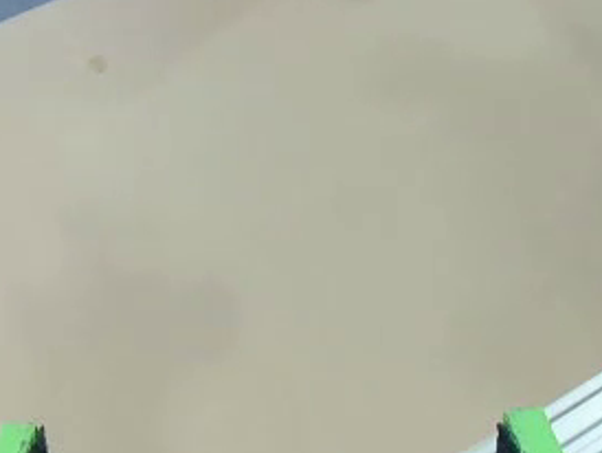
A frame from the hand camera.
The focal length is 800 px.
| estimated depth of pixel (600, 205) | 0.76 m |
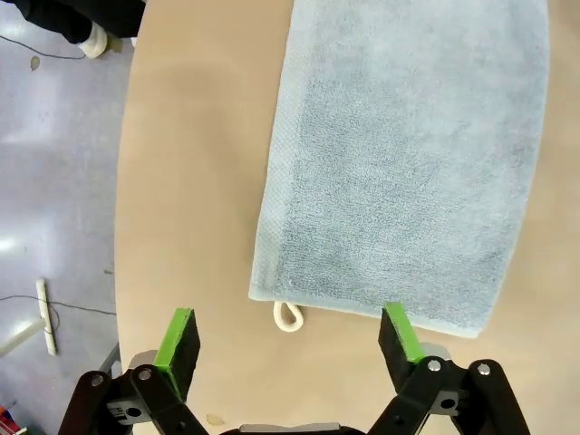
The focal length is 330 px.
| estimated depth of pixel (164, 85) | 0.21 m |
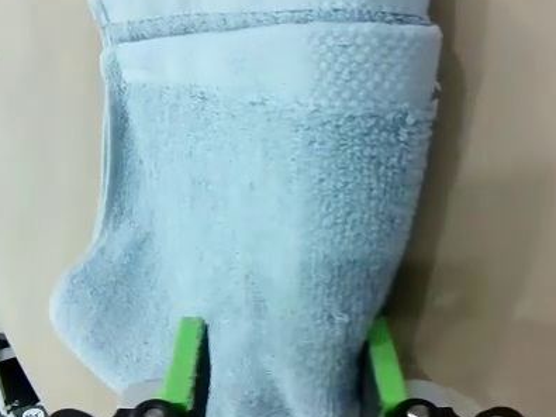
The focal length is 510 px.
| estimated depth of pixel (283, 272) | 0.15 m |
